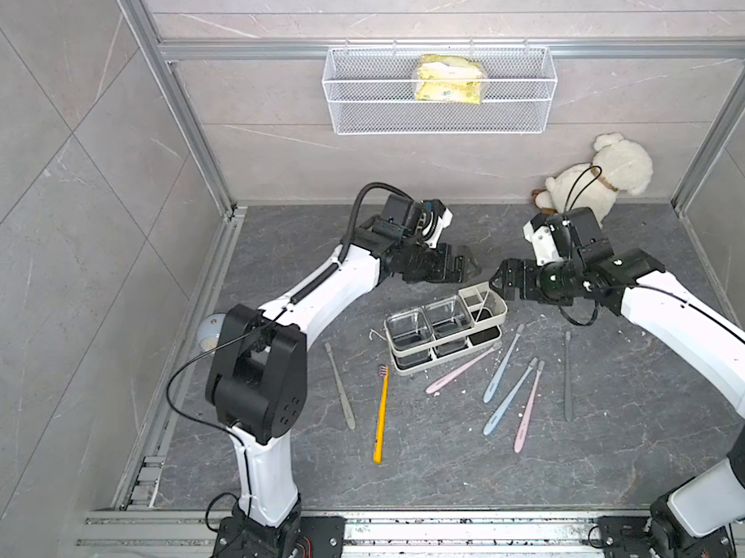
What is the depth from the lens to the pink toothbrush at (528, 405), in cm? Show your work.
Opposite edges: (515, 450), (541, 360)
Physical size ≈ 17.8 cm
Apparent size = √((541 - 515)² + (450 - 360)²) = 94 px
Focal length ≈ 480 px
Distance from the camera = focal length × physical size / apparent size = 480 × 17.8 / 94 = 90.9 cm
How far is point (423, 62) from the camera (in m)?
0.896
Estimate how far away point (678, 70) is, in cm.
99.0
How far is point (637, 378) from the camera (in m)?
0.933
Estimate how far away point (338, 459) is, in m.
0.836
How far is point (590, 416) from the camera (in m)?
0.885
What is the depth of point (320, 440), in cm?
86.1
